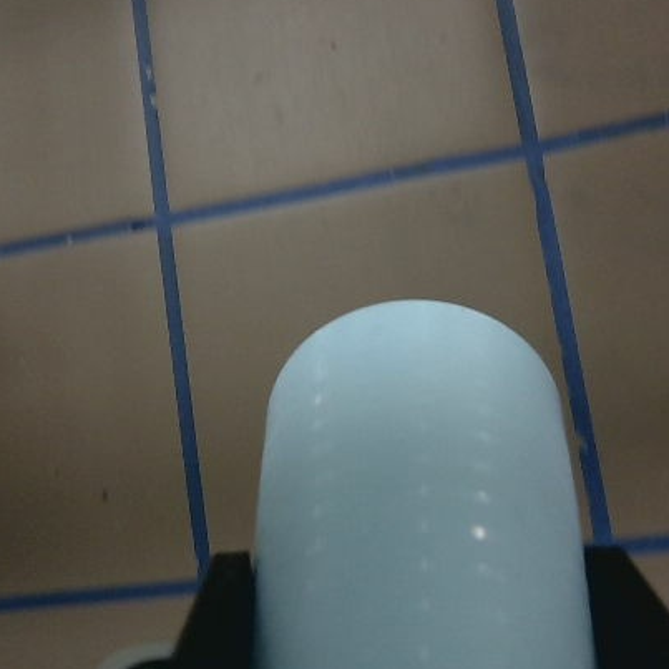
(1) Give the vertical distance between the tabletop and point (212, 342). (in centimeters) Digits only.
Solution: 0.0
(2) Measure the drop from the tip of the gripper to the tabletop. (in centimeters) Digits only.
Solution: 29.6
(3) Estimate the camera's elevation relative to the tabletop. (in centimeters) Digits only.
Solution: 46.0
